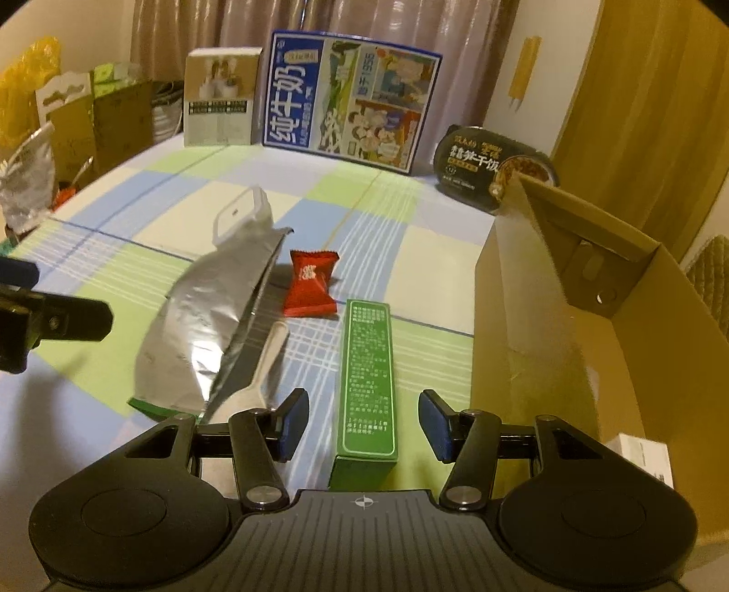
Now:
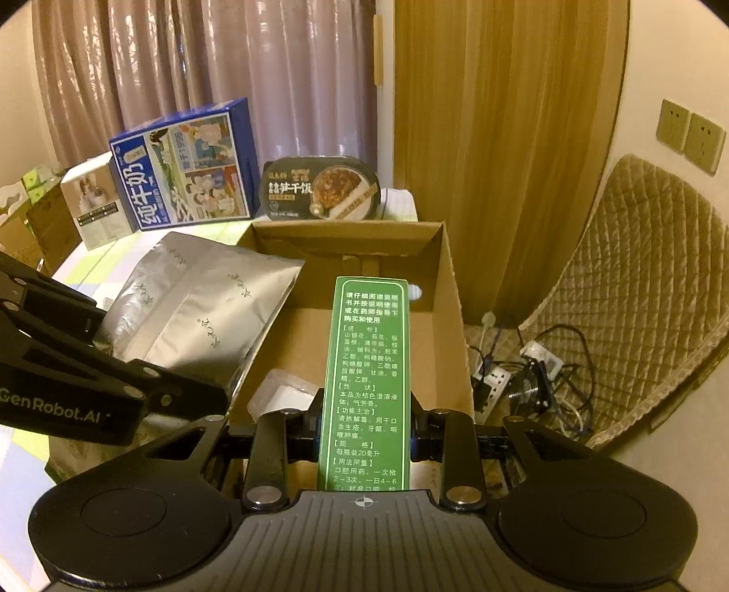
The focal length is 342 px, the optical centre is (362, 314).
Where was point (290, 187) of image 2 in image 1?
[476, 158]
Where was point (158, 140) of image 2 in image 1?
[341, 52]
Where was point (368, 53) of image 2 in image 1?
[491, 66]
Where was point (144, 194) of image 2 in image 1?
[290, 104]
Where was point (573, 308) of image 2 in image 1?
hidden
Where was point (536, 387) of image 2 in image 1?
hidden
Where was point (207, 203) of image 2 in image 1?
[366, 140]
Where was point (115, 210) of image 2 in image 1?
[242, 110]
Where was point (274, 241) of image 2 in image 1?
[529, 199]
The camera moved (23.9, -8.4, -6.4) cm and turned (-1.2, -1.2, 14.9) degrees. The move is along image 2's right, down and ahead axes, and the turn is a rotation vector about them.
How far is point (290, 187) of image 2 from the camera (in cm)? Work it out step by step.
In image 1: (476, 158)
Lens distortion: too large to triangulate
Estimated depth ~ 53.3 cm
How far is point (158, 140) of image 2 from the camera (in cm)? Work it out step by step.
In image 1: (341, 52)
Lens distortion: too large to triangulate
Estimated depth ~ 47.7 cm
